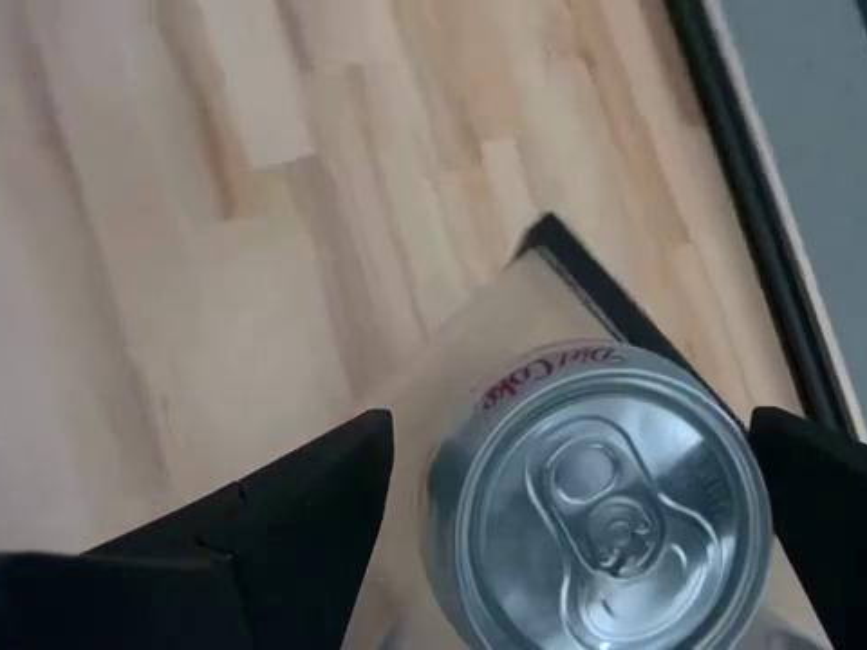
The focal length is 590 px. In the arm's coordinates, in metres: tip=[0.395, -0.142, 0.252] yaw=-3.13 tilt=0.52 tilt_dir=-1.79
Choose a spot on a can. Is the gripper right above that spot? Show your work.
Can: pixel (589, 468)
Where the gripper would land: (578, 428)
Gap right in the picture ≈ -0.003 m
Gap up in the picture ≈ -0.006 m
Picture right, in the arm's axes = (cos(yaw), sin(yaw)) = (cos(-3.13), sin(-3.13)) = (-1.000, -0.012)
Picture up, in the arm's axes = (-sin(yaw), cos(yaw)) = (0.012, -1.000)
Move = gap right * picture right + gap up * picture up = -0.003 * (-1.000, -0.012) + (-0.006) * (0.012, -1.000) = (0.003, 0.006) m
New position = tip + move = (0.395, -0.142) + (0.003, 0.006) = (0.398, -0.136) m
Length of the move = sqrt(0.003^2 + 0.006^2) = 0.007 m
Lined up (within 0.02 m)? 0.007 < 0.02, so yes
